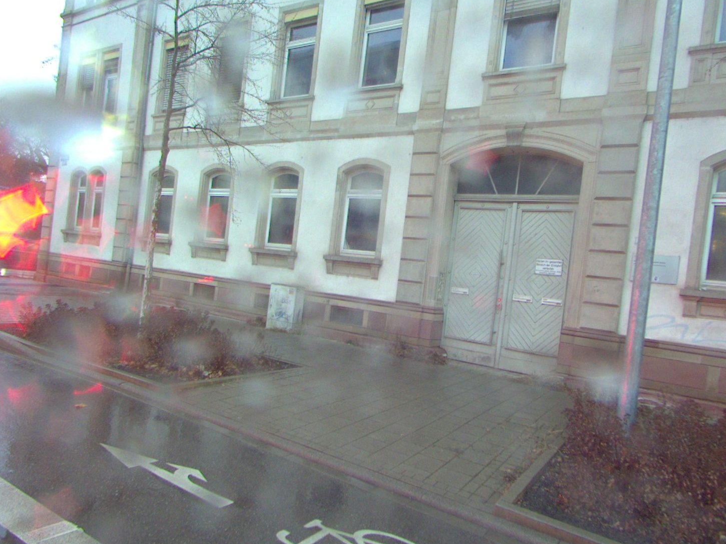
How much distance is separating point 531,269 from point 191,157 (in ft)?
32.8

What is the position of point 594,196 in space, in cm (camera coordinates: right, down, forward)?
(395, -123, 833)

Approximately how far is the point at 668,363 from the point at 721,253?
182 cm

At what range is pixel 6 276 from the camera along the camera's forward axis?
15072mm

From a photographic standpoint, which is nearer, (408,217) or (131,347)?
(131,347)

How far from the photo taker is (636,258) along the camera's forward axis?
790cm

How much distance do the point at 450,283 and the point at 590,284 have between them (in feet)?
9.27

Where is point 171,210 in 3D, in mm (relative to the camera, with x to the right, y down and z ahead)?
(-5535, -1714, 14579)

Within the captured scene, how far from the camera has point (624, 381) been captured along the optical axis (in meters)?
7.75

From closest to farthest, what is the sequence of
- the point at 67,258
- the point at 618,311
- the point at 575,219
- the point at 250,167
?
the point at 618,311 → the point at 575,219 → the point at 250,167 → the point at 67,258

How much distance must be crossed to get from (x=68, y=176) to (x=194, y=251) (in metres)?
7.22

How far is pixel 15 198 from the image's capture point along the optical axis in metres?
15.1

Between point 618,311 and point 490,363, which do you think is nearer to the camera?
point 618,311

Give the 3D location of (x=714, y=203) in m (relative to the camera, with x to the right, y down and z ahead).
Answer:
(5.46, -1.02, 7.54)

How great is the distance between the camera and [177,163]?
14518 millimetres

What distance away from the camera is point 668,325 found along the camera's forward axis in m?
7.60

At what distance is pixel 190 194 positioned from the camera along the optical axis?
14.3m

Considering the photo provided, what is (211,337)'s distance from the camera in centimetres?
805

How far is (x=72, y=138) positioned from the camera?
17610 mm

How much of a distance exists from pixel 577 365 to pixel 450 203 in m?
3.88

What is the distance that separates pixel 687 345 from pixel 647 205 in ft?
7.25

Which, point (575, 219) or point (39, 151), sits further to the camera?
point (39, 151)

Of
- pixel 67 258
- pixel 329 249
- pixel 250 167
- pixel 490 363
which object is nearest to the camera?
pixel 490 363
